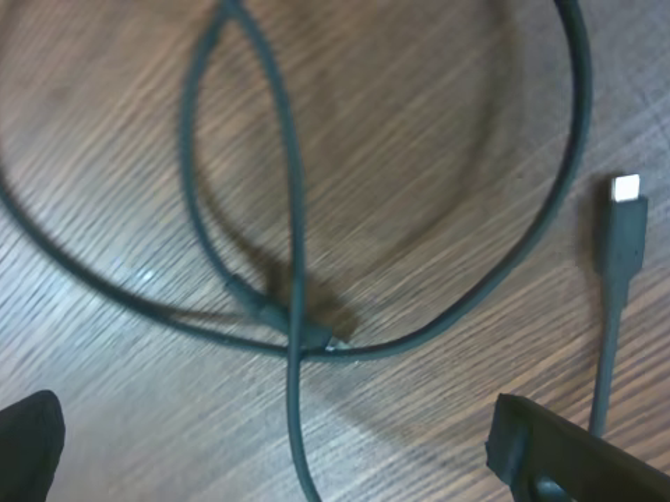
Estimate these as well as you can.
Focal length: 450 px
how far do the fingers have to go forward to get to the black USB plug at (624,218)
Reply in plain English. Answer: That'd be 50 mm.
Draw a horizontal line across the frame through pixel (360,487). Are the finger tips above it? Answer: Yes.
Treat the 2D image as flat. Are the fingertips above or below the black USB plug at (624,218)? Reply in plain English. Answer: The fingertips appear below the black USB plug at (624,218) in the 2D image.
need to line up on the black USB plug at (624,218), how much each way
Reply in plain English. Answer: Move 98 mm right and 26 mm up to align with the black USB plug at (624,218).
